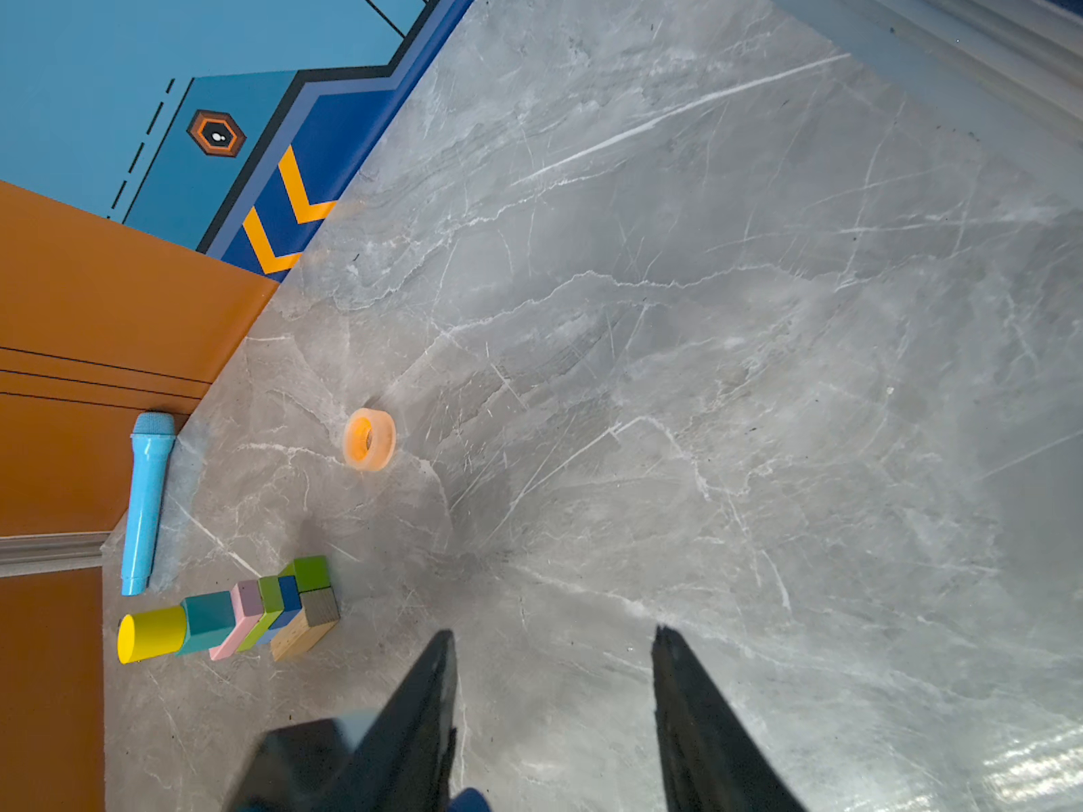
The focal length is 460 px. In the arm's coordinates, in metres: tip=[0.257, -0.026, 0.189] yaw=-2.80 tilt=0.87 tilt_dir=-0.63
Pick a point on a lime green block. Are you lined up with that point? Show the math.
Lime green block: pixel (269, 584)
Going straight down, the gripper lands at: (737, 559)
Offset right in the image ~ -0.367 m
Offset up in the image ~ -0.034 m
Image right, in the arm's axes = (cos(yaw), sin(yaw)) = (cos(-2.80), sin(-2.80)) = (-0.942, -0.335)
Image up, in the arm's axes = (-sin(yaw), cos(yaw)) = (0.335, -0.942)
Move = offset right * image right + offset up * image up = -0.367 * (-0.942, -0.335) + (-0.034) * (0.335, -0.942) = (0.334, 0.155) m
Goal = tip + move = (0.257, -0.026) + (0.334, 0.155) = (0.591, 0.129) m
Distance to move = sqrt(0.334**2 + 0.155**2) = 0.368 m
Lined up (within 0.02 m)? 0.368 >= 0.02, so no
